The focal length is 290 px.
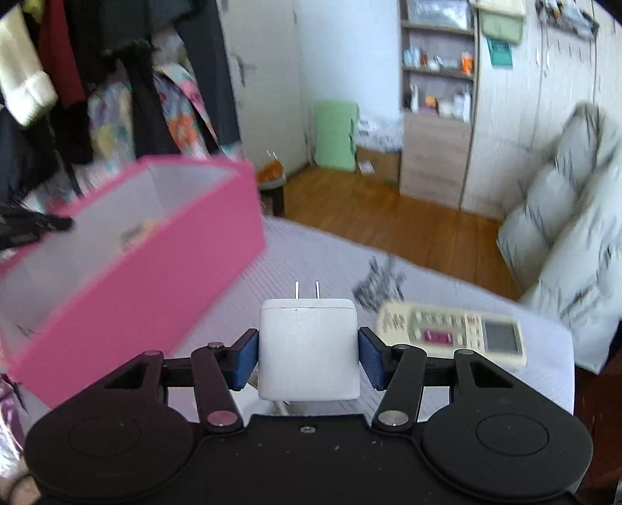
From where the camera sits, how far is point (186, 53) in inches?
31.36

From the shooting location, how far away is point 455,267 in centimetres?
135.9

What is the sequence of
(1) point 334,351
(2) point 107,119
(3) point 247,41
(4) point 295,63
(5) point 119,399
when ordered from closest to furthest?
(5) point 119,399 < (1) point 334,351 < (2) point 107,119 < (3) point 247,41 < (4) point 295,63

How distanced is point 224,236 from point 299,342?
6.54 inches

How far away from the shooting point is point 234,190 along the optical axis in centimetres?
25.6

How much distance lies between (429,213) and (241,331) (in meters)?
1.766

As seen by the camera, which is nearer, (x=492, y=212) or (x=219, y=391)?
(x=219, y=391)

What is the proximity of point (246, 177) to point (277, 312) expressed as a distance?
0.590ft

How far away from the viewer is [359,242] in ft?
5.116

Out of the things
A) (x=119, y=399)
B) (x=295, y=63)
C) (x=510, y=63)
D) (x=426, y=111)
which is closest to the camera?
(x=119, y=399)

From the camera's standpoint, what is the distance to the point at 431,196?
1846 millimetres

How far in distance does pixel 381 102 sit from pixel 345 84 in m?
0.323

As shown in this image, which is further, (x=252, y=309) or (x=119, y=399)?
(x=252, y=309)

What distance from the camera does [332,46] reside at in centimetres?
172.8

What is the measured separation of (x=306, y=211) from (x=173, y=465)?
1855 mm

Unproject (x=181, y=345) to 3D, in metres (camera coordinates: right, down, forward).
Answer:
(-0.116, 0.068, 0.240)

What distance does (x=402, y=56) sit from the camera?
4.512 ft

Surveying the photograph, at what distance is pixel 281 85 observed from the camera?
5.862 ft

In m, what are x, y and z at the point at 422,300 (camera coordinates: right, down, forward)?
(0.112, 0.030, 0.272)

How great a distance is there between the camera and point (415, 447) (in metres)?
0.048

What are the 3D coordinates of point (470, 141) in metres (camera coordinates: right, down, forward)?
(0.992, -0.788, 1.464)

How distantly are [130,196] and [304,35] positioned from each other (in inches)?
88.76

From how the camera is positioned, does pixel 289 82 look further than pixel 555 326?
Yes
